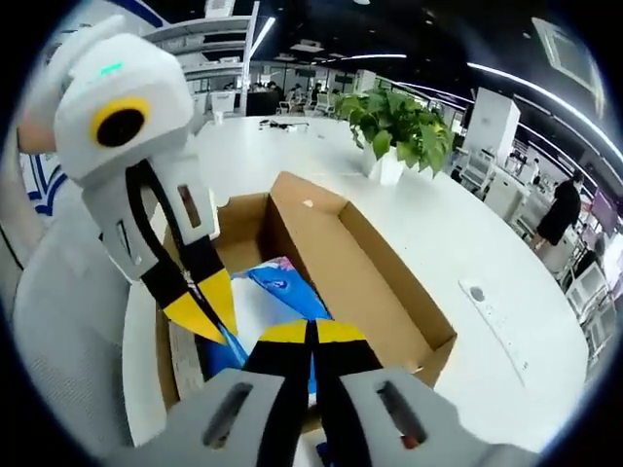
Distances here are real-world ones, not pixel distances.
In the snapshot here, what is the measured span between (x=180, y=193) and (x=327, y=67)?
22.580 ft

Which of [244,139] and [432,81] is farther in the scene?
[432,81]

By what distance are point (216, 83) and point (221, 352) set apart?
17.946 ft

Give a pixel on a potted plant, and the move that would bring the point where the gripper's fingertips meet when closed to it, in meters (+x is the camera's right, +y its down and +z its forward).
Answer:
(399, 122), offset (0.218, -0.339, 0.322)

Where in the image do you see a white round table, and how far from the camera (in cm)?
(467,233), 46.2 cm

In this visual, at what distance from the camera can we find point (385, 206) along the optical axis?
0.500 meters

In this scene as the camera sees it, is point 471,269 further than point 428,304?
Yes

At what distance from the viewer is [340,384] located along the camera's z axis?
0.050m

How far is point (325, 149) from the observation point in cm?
81.1

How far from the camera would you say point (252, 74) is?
4.549m

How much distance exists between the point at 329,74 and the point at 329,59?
514 mm

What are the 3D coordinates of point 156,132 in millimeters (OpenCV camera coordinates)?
(-72, -45, 66)

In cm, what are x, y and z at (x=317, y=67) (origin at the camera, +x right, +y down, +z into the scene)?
(17.4, -495.9, 481.1)

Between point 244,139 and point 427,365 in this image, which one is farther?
point 244,139

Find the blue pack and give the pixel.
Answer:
[284,282]

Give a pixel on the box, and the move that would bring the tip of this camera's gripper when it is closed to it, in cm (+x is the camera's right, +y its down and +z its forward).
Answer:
(375,277), offset (7.9, 1.3, 15.2)

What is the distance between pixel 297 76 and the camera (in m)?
4.901

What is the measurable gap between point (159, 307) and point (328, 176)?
54.0 centimetres

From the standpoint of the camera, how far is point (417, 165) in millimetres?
863

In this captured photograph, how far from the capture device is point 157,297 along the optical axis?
0.086 m

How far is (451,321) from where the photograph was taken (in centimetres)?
25.2
